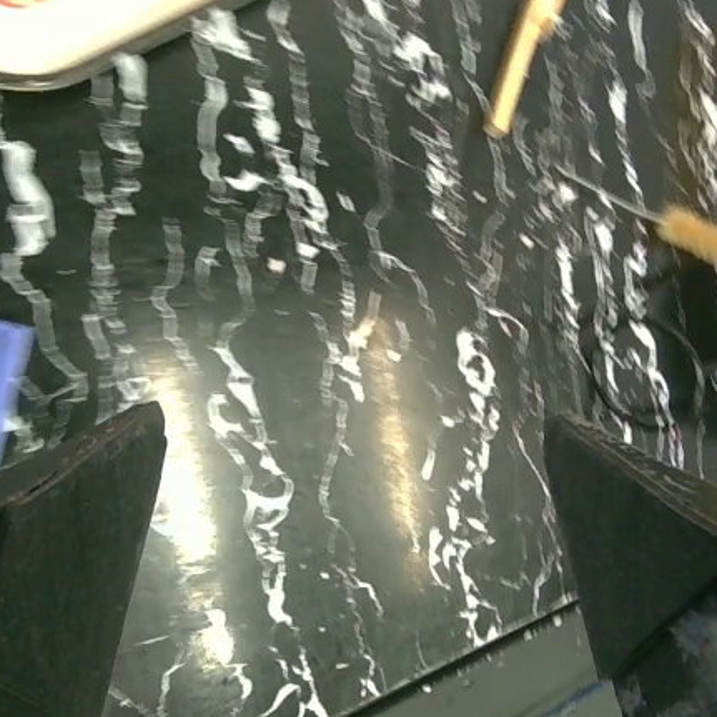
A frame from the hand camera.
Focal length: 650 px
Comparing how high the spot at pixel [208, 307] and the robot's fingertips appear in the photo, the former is higher.
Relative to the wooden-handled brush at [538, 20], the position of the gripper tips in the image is lower.
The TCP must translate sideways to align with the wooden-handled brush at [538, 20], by 120 millimeters right.
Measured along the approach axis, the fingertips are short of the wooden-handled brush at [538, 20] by 381 millimeters.
